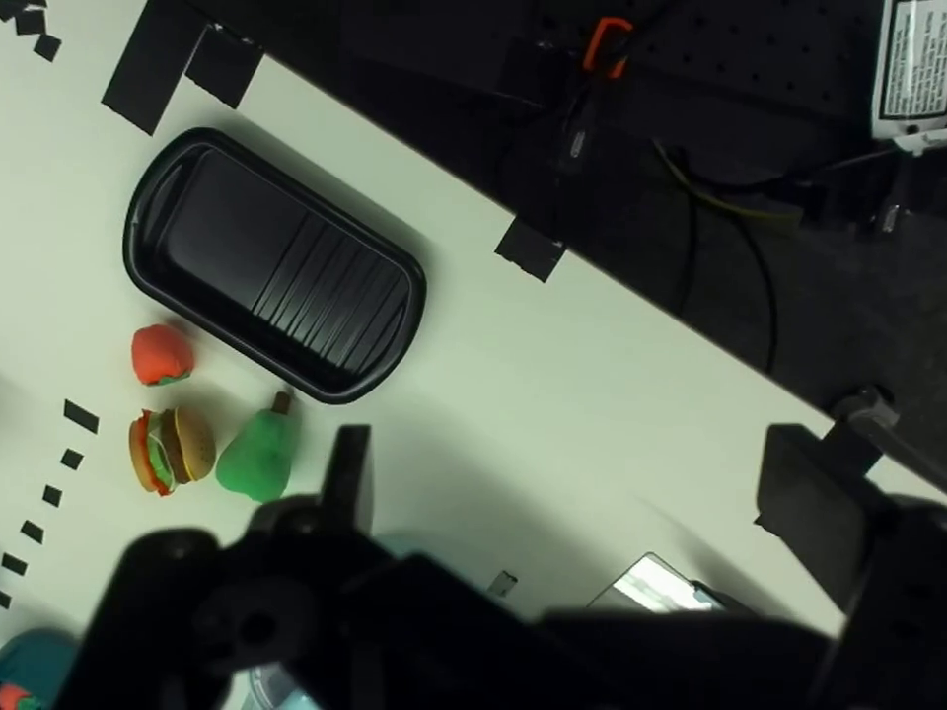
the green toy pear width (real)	55mm
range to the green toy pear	638mm
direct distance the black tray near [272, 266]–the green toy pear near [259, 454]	166mm
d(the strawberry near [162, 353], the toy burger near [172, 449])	87mm
